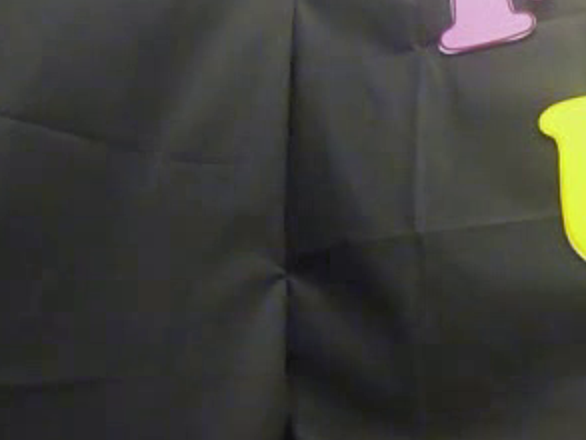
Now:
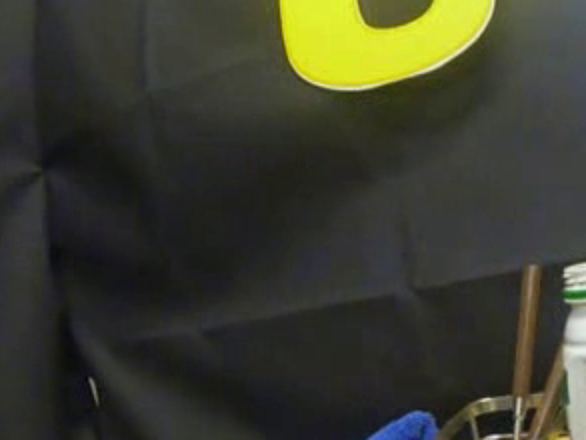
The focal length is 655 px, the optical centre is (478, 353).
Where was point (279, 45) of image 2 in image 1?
[557, 214]
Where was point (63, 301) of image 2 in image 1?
[288, 403]
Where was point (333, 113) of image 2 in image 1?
out of view
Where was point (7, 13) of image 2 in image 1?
[258, 104]
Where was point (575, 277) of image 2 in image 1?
out of view
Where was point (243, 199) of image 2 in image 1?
[505, 353]
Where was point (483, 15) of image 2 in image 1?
out of view
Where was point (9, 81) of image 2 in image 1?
[259, 177]
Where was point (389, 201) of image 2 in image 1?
out of view
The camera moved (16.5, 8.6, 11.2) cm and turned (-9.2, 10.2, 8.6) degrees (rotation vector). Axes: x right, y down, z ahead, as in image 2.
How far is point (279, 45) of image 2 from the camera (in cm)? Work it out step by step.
Same point in image 1: (557, 214)
Lens distortion: too large to triangulate
Estimated depth ≈ 71.7 cm
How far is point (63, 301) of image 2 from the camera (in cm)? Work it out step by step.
Same point in image 1: (288, 403)
Lens distortion: too large to triangulate
Estimated depth ≈ 89.5 cm
